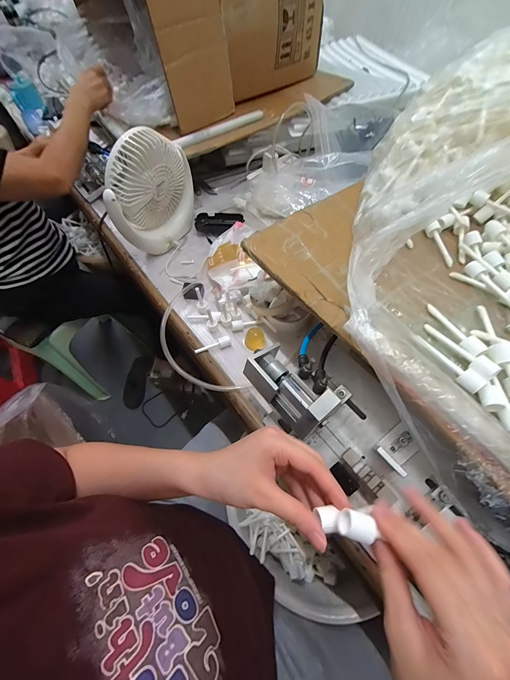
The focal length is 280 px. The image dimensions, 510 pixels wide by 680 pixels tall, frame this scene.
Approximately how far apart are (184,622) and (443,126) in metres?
0.641

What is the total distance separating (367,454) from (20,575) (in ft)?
1.142

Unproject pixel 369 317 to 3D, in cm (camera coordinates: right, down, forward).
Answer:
(11.6, -2.2, 28.0)

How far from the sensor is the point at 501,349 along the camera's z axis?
10.97 inches

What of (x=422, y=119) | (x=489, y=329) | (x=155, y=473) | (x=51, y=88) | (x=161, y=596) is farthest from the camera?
(x=51, y=88)

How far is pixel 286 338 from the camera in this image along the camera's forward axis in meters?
0.497

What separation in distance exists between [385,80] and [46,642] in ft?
3.877

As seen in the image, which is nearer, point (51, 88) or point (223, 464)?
point (223, 464)

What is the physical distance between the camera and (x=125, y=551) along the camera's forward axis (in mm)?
218

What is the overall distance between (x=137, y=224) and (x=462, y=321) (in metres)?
0.582

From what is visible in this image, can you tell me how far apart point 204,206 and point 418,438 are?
697 millimetres

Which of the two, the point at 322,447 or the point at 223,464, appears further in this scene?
the point at 322,447

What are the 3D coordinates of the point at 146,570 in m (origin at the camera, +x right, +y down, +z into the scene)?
(-0.087, 0.184, 0.221)

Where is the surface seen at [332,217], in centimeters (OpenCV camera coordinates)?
(12.5, -19.7, 44.6)

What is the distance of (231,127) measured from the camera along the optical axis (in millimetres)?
643

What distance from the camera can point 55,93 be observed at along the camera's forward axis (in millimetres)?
1026

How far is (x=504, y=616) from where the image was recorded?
164mm

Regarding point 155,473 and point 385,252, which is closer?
point 155,473

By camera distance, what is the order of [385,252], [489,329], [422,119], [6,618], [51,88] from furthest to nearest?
[51,88] → [422,119] → [385,252] → [489,329] → [6,618]

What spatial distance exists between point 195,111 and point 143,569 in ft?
2.717

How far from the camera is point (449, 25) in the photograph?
0.776 metres

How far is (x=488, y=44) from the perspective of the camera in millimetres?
384

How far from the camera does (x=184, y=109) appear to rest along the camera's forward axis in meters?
0.627
